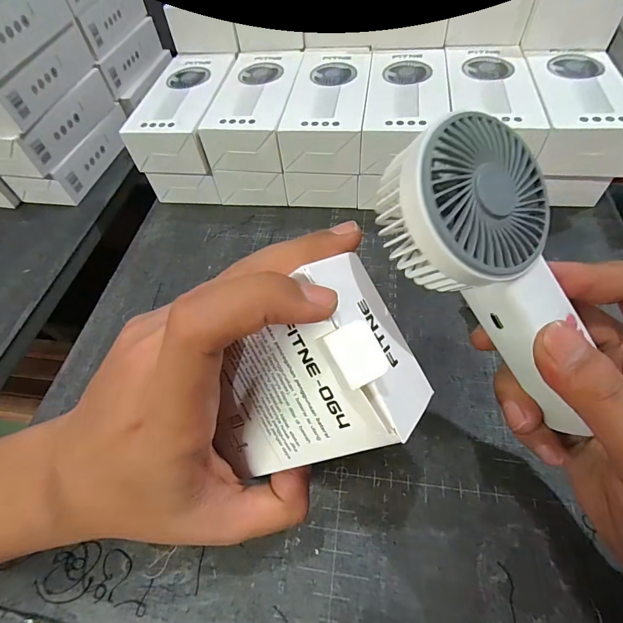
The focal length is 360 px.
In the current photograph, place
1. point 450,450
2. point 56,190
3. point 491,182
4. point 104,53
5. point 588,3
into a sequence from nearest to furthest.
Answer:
point 491,182 < point 450,450 < point 588,3 < point 56,190 < point 104,53

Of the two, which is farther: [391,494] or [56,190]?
[56,190]

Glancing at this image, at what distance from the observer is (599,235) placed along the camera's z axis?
315 millimetres

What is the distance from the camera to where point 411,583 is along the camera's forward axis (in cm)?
19.2

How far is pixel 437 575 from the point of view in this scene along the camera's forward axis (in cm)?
19.3

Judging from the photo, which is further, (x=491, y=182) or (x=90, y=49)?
(x=90, y=49)

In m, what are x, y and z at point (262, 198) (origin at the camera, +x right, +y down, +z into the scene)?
(-0.049, -0.112, 0.360)

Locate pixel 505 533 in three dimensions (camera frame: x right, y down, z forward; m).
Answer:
(0.107, 0.122, 0.201)

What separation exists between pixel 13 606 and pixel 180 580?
3.64 inches

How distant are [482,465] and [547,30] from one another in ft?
1.23

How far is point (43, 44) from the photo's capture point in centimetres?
34.1

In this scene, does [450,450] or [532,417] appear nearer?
[532,417]

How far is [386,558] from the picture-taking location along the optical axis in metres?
0.20

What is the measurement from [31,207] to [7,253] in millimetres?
72

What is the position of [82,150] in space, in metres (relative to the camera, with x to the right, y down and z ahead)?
(-0.248, -0.175, 0.396)

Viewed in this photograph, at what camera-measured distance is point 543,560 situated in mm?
193

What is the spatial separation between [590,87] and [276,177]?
0.27 metres

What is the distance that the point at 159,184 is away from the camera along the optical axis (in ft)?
1.22

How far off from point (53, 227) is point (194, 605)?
1.206ft

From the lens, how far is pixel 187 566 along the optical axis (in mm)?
204

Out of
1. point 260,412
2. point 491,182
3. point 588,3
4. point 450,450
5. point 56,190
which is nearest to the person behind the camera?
point 491,182

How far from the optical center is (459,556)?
19.7 centimetres

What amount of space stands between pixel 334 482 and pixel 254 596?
7.1 cm
